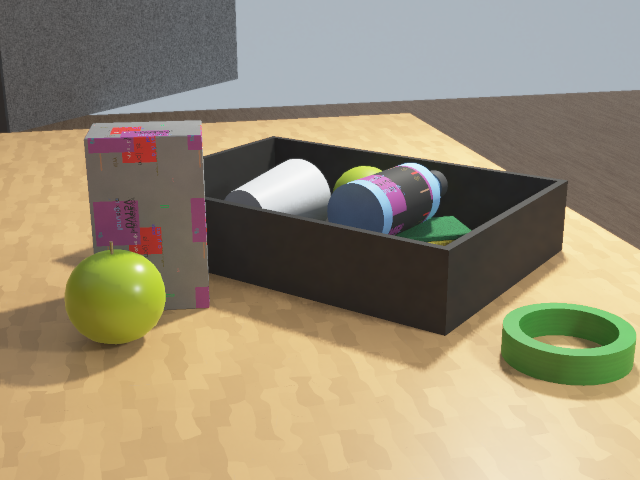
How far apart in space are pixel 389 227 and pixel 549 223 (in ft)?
0.603

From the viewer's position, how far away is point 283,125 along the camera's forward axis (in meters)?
1.573

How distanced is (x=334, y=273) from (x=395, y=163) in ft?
0.885

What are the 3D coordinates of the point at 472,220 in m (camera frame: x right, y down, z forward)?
(0.167, -0.021, 1.004)

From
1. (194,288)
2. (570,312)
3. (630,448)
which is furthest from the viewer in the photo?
(194,288)

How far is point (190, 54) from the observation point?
5.878m

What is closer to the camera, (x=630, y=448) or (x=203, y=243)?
(x=630, y=448)

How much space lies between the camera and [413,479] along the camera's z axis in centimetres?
56.2

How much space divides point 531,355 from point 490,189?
329 mm

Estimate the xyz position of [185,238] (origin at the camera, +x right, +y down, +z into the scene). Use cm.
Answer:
(-11.6, -0.1, 79.4)

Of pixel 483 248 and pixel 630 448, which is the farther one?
pixel 483 248

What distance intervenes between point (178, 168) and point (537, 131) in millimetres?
4140

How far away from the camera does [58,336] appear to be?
2.500ft

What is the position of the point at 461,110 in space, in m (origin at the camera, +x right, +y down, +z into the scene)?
(0.807, -0.739, 5.243)

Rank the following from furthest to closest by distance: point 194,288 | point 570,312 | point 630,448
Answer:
point 194,288 > point 570,312 > point 630,448

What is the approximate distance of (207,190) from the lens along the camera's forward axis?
41.30 inches

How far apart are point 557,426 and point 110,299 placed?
1.124 feet

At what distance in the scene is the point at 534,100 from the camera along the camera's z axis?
5.535 metres

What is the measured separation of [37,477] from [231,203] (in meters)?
0.360

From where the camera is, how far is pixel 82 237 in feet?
3.302

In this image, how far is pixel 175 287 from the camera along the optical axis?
807 mm

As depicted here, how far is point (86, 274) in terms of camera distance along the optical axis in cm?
71.6
